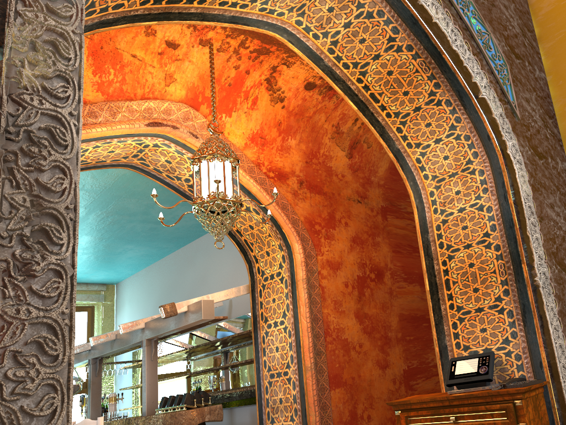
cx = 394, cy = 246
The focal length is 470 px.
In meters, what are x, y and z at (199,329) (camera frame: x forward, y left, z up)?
(9.02, 3.74, -1.59)

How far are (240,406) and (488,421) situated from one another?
5.28m

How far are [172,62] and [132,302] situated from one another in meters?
7.67

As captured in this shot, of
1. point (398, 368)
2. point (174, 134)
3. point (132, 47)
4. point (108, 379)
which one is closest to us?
point (132, 47)

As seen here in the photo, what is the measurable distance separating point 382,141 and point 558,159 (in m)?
2.40

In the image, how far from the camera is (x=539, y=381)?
3.97m

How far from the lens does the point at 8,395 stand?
1.25m

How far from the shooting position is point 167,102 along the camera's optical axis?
5.33m

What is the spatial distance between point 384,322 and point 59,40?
6291 millimetres

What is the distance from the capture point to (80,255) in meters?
9.33

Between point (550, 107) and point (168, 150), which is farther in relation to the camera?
point (550, 107)

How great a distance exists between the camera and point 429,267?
501cm

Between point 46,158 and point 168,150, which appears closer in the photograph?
point 46,158

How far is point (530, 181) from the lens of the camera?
500cm

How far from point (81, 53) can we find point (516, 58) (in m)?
5.11

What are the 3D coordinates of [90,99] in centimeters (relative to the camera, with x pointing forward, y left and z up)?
(485, 317, 151)

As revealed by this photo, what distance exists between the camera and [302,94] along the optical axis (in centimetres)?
646

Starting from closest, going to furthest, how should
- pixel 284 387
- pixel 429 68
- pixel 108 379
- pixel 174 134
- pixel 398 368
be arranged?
pixel 429 68 < pixel 174 134 < pixel 284 387 < pixel 398 368 < pixel 108 379

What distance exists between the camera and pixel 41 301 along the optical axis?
1370 millimetres

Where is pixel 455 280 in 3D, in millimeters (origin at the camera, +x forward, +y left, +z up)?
(4785, -602, -351)

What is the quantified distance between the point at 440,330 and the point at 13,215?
12.9ft

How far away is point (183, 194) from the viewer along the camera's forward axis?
21.5 ft

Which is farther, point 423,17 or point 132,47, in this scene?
point 132,47
